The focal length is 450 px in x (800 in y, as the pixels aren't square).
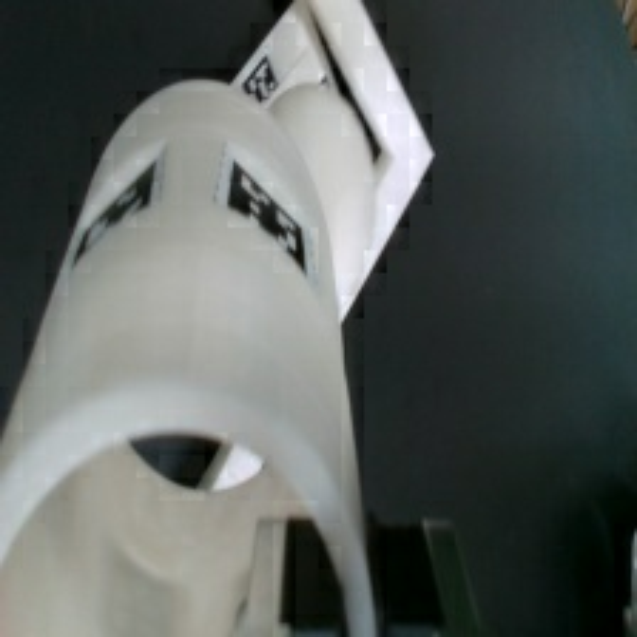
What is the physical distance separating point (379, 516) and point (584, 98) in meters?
0.247

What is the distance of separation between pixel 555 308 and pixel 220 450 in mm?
280

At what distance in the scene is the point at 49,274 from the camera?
1.006 feet

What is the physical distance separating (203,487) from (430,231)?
8.03 inches

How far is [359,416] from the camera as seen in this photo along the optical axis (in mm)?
362

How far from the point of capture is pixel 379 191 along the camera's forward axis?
30.8 cm

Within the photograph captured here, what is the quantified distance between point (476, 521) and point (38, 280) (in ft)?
1.180

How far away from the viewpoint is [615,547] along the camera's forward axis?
16.84 inches

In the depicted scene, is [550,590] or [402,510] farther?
[550,590]

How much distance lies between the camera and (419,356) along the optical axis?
362 mm

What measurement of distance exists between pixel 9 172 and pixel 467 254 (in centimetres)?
32.5

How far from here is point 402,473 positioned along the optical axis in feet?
1.234

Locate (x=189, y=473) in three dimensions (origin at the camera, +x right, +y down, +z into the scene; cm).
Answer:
(-10.3, 6.9, 34.5)

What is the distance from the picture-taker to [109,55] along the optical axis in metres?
0.291

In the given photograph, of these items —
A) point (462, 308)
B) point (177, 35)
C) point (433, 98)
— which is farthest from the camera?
point (462, 308)

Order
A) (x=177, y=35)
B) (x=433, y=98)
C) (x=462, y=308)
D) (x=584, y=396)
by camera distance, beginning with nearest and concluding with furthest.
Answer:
(x=177, y=35), (x=433, y=98), (x=462, y=308), (x=584, y=396)

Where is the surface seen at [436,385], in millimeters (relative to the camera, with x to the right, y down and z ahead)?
(93, 33, 369)

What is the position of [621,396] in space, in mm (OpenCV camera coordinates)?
(265, 42, 401)

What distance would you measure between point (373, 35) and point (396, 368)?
147 millimetres

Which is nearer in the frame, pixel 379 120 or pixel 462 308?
pixel 379 120

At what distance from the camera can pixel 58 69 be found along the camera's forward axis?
0.288 m

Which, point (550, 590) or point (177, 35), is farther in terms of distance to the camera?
point (550, 590)

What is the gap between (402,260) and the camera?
1.137 feet
